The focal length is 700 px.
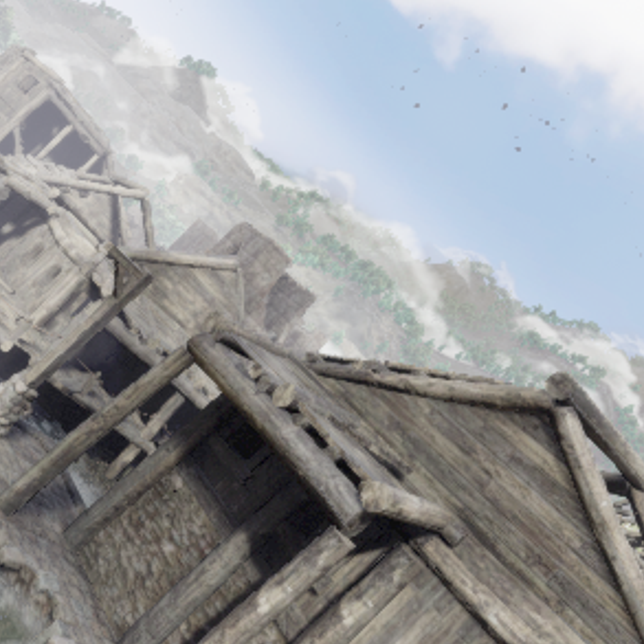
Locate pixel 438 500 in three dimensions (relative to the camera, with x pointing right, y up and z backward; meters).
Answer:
(1.74, -2.82, -12.34)

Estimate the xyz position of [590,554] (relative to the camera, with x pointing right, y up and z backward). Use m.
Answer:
(3.61, -3.20, -11.20)

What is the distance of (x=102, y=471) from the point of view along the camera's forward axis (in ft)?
71.9

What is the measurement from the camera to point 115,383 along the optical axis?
76.4 ft

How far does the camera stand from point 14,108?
34833 millimetres

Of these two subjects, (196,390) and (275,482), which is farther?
(196,390)

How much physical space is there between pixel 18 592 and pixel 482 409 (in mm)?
8519

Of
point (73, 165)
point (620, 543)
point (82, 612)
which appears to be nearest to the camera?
point (620, 543)

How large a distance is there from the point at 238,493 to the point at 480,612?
4.52 m

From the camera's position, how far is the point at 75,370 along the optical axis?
21548 mm

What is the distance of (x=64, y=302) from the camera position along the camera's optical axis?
68.0 ft

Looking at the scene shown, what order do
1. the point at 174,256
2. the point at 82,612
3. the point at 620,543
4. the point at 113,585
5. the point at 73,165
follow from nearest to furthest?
the point at 620,543 → the point at 82,612 → the point at 113,585 → the point at 174,256 → the point at 73,165

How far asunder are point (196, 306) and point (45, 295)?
5.42m

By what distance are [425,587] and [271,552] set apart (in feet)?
8.63

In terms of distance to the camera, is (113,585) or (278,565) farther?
(113,585)

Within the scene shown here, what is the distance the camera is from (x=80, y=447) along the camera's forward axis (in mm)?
12652

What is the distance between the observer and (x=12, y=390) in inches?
566

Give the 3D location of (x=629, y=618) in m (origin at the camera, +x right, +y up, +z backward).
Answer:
(3.91, -3.85, -10.73)

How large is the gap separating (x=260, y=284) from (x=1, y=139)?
16978mm

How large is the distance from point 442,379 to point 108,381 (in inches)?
527

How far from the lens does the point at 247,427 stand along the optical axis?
14349mm

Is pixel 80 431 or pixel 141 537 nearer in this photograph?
pixel 80 431

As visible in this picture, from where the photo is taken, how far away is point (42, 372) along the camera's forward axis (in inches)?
572
